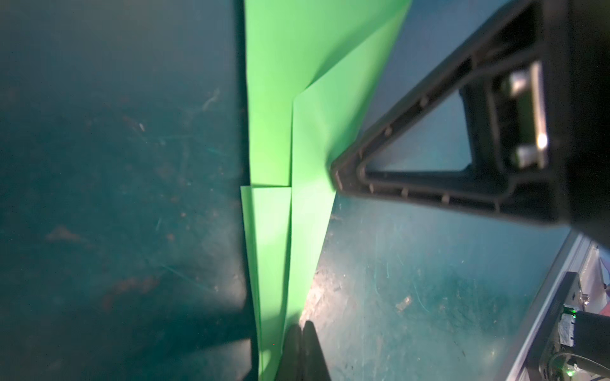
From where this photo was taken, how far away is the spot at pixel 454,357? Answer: 15.7 cm
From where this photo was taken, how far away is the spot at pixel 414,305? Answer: 13.8 cm
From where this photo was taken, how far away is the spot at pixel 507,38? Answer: 6.1 cm
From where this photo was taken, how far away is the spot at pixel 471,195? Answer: 7.9 cm
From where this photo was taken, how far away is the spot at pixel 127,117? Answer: 7.3 cm
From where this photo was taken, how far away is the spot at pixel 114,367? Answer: 6.7 cm
